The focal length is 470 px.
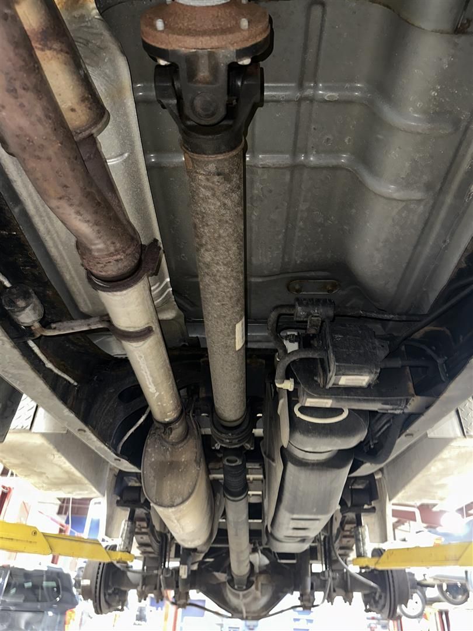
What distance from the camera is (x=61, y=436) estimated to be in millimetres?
1413

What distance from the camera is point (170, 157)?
0.82m

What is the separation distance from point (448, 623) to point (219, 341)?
17.7 feet

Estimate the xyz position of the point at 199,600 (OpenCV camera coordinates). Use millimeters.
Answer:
(-434, 3340, 5523)

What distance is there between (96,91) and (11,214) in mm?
278

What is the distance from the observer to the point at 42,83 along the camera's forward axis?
1.44 feet

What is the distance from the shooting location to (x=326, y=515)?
1.39m

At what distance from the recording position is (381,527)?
1.97 meters

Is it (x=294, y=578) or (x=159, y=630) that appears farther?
(x=159, y=630)

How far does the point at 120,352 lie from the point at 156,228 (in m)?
0.49

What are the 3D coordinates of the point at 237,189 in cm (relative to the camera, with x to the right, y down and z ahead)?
(0, -16, 60)

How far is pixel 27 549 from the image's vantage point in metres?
1.69

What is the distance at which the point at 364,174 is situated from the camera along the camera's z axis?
81cm

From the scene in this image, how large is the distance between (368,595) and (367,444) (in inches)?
56.1

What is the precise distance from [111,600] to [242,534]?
99cm

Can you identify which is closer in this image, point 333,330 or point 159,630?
point 333,330

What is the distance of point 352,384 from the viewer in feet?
3.05

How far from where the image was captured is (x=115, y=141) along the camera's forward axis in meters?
0.69

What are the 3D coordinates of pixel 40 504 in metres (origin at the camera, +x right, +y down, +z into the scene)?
(-2.25, 2.17, 5.41)

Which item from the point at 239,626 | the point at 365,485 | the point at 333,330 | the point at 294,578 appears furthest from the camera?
the point at 239,626

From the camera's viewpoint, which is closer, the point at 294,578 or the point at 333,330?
the point at 333,330

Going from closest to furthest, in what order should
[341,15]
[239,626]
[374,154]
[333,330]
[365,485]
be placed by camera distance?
[341,15] < [374,154] < [333,330] < [365,485] < [239,626]

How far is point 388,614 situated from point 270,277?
6.15ft
